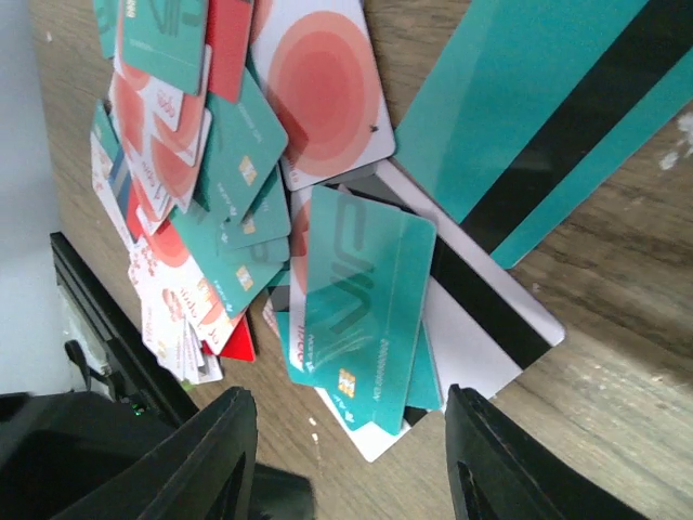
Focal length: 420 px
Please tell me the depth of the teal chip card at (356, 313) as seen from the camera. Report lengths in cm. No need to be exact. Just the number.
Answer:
16
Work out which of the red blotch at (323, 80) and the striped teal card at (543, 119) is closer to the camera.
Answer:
striped teal card
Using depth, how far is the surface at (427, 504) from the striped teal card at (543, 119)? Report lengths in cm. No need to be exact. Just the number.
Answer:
14
